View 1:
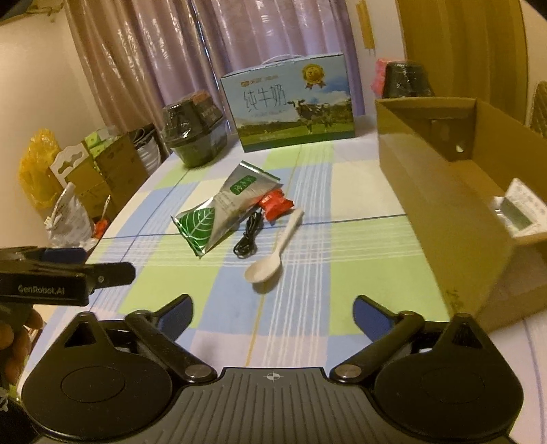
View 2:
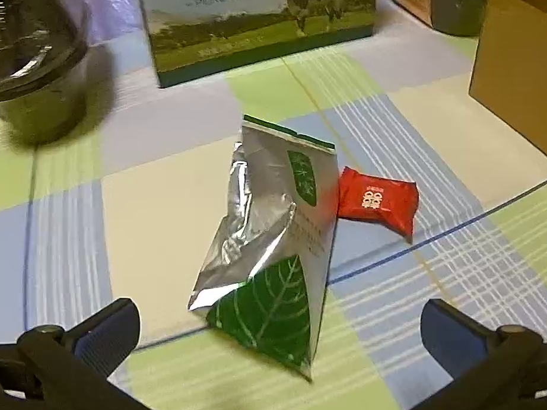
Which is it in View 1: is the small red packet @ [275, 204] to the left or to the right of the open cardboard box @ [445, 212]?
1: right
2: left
2

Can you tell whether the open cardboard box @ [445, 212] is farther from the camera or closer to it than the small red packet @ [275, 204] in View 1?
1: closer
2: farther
1

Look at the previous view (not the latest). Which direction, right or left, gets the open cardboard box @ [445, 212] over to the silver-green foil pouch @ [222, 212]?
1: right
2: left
2

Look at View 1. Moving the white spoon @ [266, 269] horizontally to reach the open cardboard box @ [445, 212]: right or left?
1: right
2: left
1

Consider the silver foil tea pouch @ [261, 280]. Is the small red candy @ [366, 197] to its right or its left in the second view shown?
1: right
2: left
1

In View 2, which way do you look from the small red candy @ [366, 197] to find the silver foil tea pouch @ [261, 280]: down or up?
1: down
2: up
1

